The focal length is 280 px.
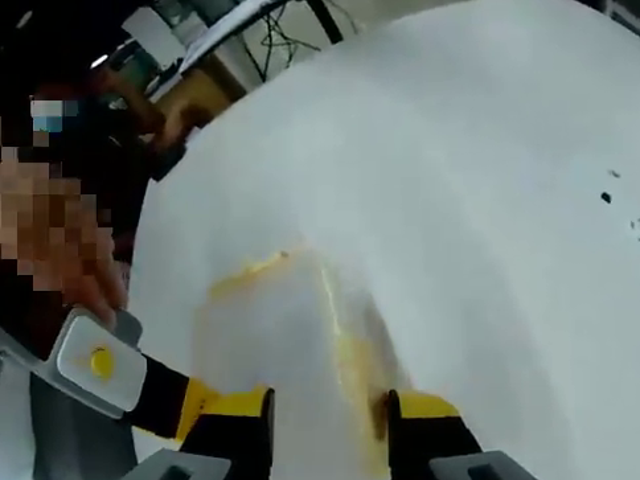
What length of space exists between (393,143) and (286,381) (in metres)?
0.235

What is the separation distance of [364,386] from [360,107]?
0.294 m

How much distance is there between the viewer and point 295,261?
9.62 inches

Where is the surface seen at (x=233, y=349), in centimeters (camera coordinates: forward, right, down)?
(23.2, -7.9, 9.8)

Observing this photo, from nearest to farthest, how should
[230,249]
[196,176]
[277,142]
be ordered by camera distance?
[230,249], [277,142], [196,176]

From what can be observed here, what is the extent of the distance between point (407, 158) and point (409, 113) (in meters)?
0.070

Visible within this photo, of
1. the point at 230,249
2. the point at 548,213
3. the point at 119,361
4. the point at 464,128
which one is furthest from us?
the point at 230,249

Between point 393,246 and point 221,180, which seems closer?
point 393,246

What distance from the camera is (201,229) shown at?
34.2 centimetres

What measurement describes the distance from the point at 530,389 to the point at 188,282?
0.347 metres

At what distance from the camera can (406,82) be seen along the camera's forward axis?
0.978 feet

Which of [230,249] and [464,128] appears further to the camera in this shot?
[230,249]

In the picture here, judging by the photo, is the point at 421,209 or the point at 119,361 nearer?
the point at 119,361

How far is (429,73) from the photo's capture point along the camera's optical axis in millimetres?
290

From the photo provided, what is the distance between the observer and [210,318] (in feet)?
0.864

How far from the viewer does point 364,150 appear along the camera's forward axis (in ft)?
0.888

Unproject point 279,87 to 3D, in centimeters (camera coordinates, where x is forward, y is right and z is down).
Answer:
(44.4, -7.2, -27.3)

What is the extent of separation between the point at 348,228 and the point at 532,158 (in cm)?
17.7

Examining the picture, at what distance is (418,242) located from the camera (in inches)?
7.87

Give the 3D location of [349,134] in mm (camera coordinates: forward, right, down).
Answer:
(292, 32, -117)

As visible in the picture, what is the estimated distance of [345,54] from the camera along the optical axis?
1.338 feet

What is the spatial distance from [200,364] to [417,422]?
9.40 inches

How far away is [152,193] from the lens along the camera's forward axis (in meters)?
0.507
